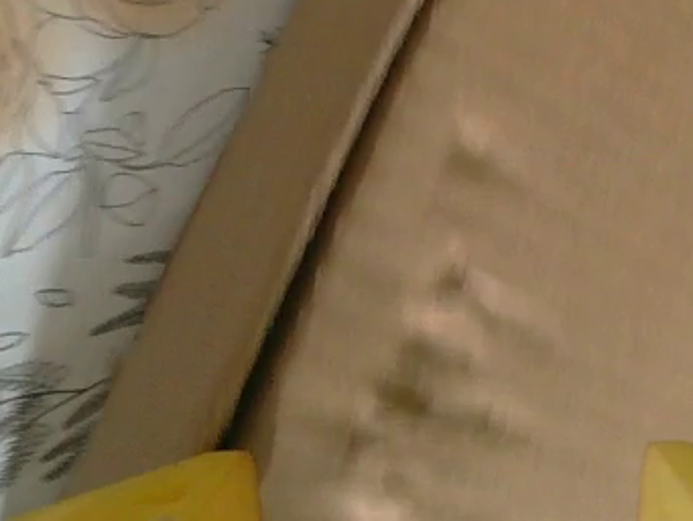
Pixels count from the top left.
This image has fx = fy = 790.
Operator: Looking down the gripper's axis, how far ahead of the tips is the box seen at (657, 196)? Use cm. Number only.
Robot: 5
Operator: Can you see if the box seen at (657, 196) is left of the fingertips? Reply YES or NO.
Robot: NO
